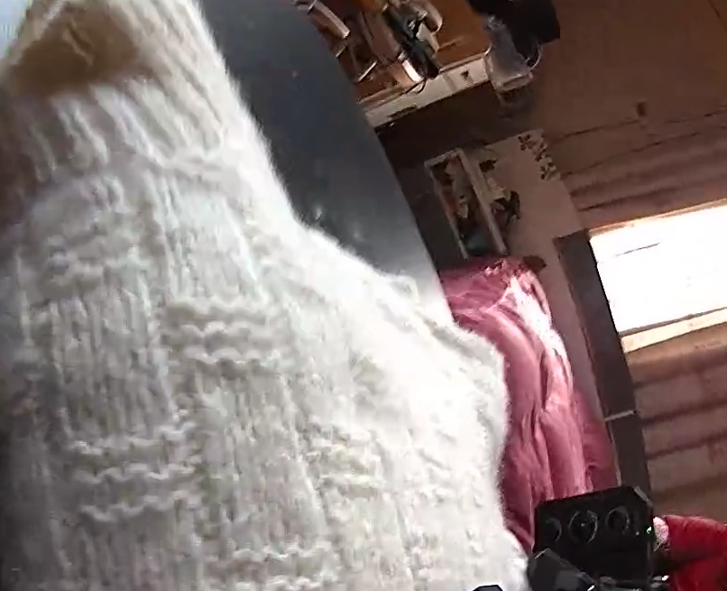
Q: Find the depth of the point at (x=645, y=355). (in metres) Round it.
A: Looks like 2.7 metres.
Q: Quick one: depth of the point at (x=538, y=107) (metres)? Round it.
A: That's 2.7 metres.
Q: closer one? the point at (x=717, y=468) / the point at (x=127, y=84)
A: The point at (x=127, y=84), it seems.
Q: how far away is the point at (x=531, y=101) from the point at (x=645, y=355)
(in metres) Round it.
A: Close to 1.4 metres.
Q: From where this photo was taken, how far away is the point at (x=641, y=337) (metres)? Round it.
A: I'd say 2.7 metres.
Q: Distance of the point at (x=531, y=101) from the lens (metres)? Round it.
A: About 2.7 metres.
